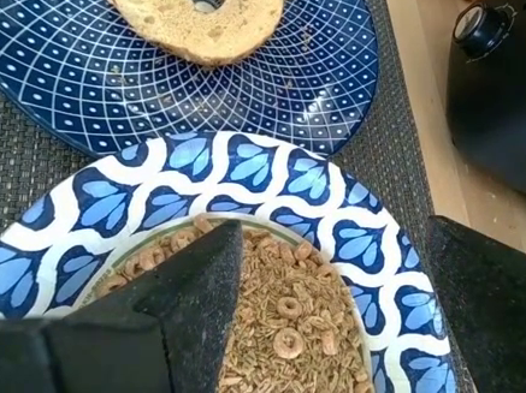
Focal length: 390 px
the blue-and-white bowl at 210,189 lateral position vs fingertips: left 46 mm
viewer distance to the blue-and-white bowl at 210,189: 166 mm
